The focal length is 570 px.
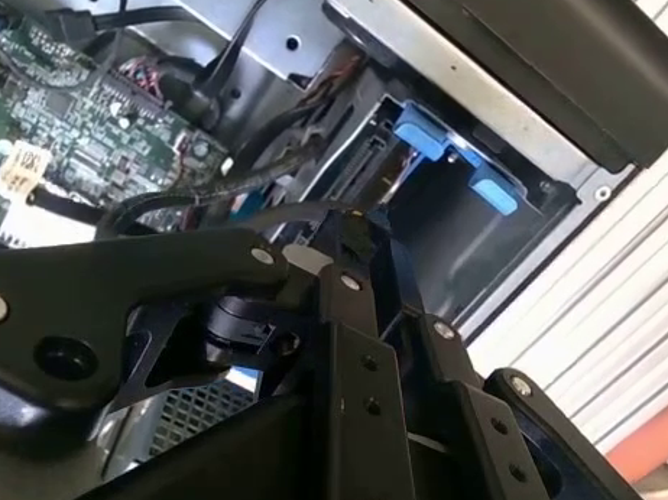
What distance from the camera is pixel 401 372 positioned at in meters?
0.117

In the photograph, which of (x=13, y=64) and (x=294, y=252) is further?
(x=13, y=64)

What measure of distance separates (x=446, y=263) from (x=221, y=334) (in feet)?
0.491

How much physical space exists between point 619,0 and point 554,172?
1.88 inches

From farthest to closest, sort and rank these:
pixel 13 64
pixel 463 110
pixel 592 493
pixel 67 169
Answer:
pixel 67 169 > pixel 13 64 > pixel 463 110 > pixel 592 493

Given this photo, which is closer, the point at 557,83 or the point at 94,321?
the point at 94,321

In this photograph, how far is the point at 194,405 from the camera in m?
0.266

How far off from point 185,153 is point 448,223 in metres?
0.151

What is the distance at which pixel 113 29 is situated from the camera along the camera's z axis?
0.955 feet

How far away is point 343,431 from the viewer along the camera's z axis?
0.074 meters

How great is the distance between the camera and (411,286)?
13.7cm

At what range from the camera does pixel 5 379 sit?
0.204 feet

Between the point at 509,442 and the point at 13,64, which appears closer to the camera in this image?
the point at 509,442

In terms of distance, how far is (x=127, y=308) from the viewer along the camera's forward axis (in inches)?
3.16

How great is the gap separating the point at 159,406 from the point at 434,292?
0.131 meters

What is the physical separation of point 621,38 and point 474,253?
93 millimetres

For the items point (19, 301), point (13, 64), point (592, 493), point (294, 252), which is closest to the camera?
point (19, 301)

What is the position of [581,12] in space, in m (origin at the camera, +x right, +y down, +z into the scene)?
(0.065, -0.062, 0.150)

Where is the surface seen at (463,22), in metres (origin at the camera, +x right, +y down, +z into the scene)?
(0.034, -0.059, 0.150)

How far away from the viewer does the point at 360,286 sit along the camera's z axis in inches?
4.68

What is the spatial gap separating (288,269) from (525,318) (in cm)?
31.8

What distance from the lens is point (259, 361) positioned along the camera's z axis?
4.24 inches

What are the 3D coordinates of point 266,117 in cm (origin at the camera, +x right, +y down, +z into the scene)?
(-3.7, -7.3, 32.0)
